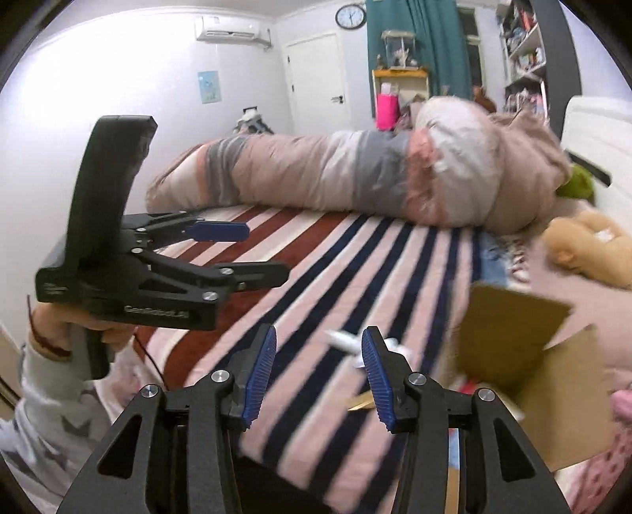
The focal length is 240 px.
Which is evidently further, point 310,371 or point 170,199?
point 170,199

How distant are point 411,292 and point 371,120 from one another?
9.710ft

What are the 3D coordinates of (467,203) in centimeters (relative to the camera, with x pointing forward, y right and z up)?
(51.6, 38.7, 16.9)

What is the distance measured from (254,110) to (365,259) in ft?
8.477

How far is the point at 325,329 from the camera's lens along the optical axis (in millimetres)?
393

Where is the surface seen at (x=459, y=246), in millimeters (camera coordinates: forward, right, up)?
(544, 368, 61)

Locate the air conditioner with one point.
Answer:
(229, 28)

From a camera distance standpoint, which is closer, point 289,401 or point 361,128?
point 289,401

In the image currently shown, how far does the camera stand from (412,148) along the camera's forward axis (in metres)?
0.552

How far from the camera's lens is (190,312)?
10.9cm

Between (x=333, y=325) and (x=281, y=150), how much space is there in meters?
0.574

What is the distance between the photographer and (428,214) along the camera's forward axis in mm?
602

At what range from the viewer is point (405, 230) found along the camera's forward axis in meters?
0.631

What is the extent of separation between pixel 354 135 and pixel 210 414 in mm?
767

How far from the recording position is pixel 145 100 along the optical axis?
1412 millimetres

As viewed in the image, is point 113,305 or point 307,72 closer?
point 113,305

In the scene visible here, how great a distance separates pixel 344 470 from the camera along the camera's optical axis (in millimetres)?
211

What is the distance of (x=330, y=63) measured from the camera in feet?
7.594
